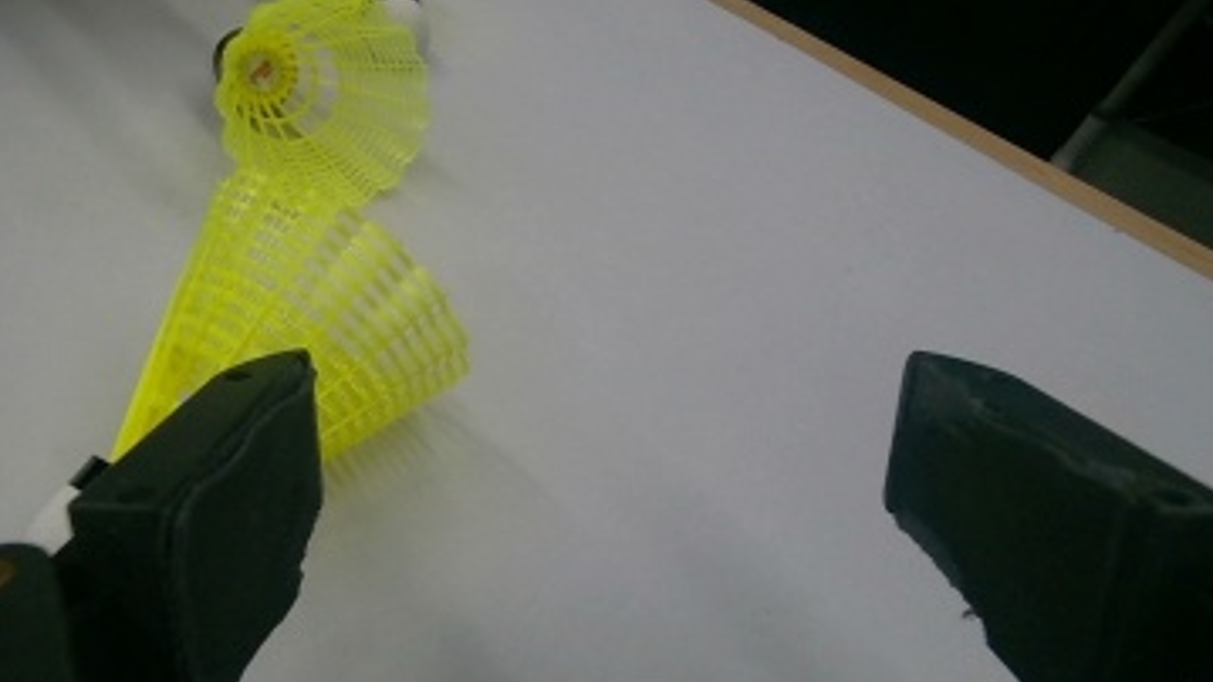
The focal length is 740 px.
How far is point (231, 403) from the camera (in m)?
0.08
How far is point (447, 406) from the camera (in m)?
0.18
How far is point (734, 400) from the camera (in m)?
0.21
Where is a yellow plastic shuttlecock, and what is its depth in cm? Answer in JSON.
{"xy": [322, 109], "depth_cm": 23.6}
